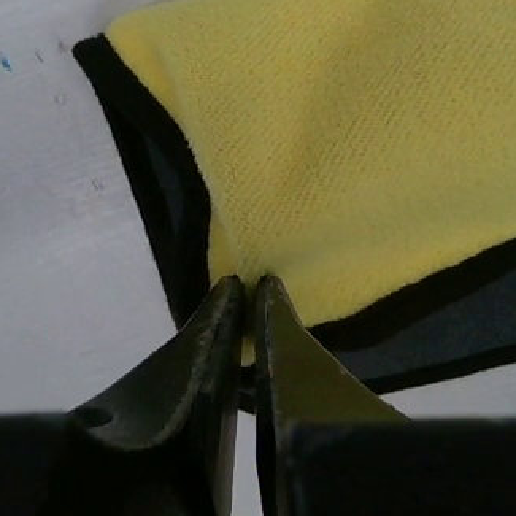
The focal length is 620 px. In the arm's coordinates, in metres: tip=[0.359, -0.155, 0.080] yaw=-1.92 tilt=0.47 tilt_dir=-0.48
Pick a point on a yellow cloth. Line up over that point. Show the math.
Yellow cloth: pixel (397, 110)
Spot straight below the gripper: (246, 179)
Gap right in the image ~ 0.040 m
Gap up in the image ~ 0.034 m
Image right, in the arm's axes = (cos(yaw), sin(yaw)) = (cos(-1.92), sin(-1.92)) = (-0.342, -0.940)
Image up, in the arm's axes = (-sin(yaw), cos(yaw)) = (0.940, -0.342)
Move = gap right * image right + gap up * image up = 0.040 * (-0.342, -0.940) + 0.034 * (0.940, -0.342) = (0.018, -0.049) m
Goal = tip + move = (0.359, -0.155) + (0.018, -0.049) = (0.377, -0.204) m
Distance to move = sqrt(0.018**2 + (-0.049)**2) = 0.052 m
Lined up already (within 0.02 m)? 0.052 >= 0.02, so no
